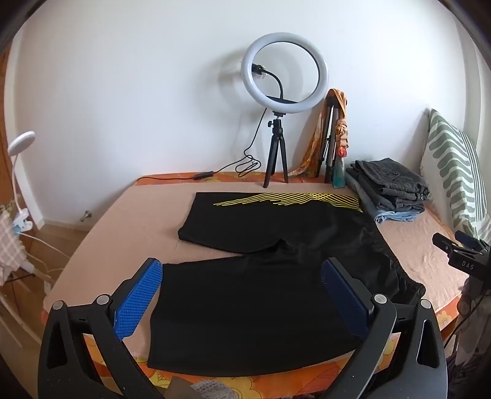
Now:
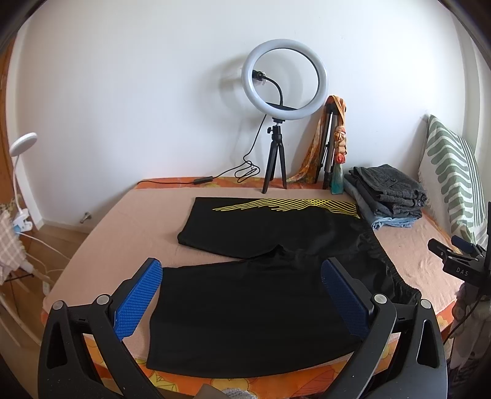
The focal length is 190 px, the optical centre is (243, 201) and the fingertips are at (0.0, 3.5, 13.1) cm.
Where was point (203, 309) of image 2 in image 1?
[204, 305]
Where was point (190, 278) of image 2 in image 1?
[190, 274]
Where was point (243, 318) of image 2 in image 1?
[244, 315]
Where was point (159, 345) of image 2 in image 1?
[159, 344]
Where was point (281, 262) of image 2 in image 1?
[283, 257]
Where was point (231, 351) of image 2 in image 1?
[232, 348]
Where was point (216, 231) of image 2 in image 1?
[217, 226]
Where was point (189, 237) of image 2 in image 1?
[190, 233]
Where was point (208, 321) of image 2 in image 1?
[208, 318]
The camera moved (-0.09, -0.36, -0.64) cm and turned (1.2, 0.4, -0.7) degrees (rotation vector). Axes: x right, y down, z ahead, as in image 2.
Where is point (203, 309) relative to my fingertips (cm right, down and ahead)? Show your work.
Match in image 1: (204, 305)
Lens distortion: too large to triangulate
Estimated depth ≈ 23.5 cm
Right of the camera ≈ -5.7 cm
Down from the camera ≈ 15.3 cm
Offset = (right, down, depth) - fingertips = (-5.7, 15.3, 23.5) - (0.0, 3.5, 13.1) = (-5.7, 11.8, 10.4) cm
Is that point where the fingertips would close? no
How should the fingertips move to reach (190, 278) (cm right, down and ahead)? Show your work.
Match in image 1: (190, 274)
Lens distortion: small
Without the rotation = (190, 274) rotated by (-1.2, -0.4, 0.7) degrees = (187, 278)
Disparity in x = 187 - 190 = -3 px, too small to triangulate
Estimated depth ≈ 28.1 cm
Right of the camera ≈ -8.6 cm
Down from the camera ≈ 12.4 cm
Offset = (right, down, depth) - fingertips = (-8.6, 12.4, 28.1) - (0.0, 3.5, 13.1) = (-8.6, 8.9, 15.0) cm
Is that point where the fingertips would close? no
